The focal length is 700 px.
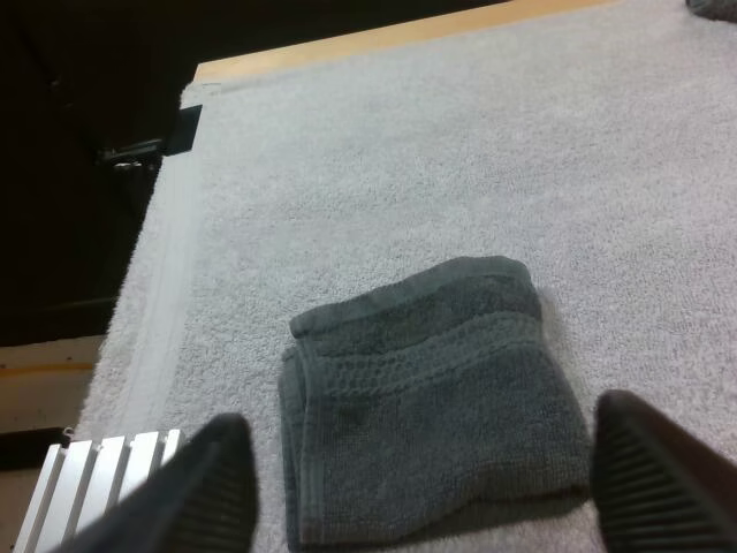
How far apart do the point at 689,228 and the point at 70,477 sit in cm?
37.3

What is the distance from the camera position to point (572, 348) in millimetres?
378

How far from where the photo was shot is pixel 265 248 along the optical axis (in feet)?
1.574

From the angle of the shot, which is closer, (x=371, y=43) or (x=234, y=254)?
(x=234, y=254)

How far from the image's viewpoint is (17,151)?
3.360 ft

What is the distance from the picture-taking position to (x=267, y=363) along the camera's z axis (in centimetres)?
41.1

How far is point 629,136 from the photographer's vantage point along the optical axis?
48.4cm

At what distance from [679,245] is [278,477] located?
26.2 centimetres

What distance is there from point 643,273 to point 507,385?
0.417 ft

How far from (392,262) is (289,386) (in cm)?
12.6

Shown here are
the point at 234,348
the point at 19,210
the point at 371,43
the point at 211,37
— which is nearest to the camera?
the point at 234,348

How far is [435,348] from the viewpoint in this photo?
36.0 centimetres

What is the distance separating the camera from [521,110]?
52.8 cm

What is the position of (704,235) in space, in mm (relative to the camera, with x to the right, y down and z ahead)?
(188, -31, 414)

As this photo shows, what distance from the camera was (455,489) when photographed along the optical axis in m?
0.312

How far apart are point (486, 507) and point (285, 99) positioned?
0.405 m

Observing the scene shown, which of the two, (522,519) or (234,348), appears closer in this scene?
(522,519)

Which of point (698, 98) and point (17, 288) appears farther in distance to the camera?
point (17, 288)

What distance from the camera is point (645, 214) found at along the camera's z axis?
1.422 ft

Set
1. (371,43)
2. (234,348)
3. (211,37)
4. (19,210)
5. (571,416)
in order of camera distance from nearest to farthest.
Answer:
(571,416)
(234,348)
(371,43)
(211,37)
(19,210)

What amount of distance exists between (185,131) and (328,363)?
329 millimetres

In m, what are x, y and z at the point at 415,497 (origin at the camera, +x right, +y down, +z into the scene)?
(0.014, 0.093, 0.313)

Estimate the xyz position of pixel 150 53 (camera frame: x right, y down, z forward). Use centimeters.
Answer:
(-29.3, -29.5, 88.7)
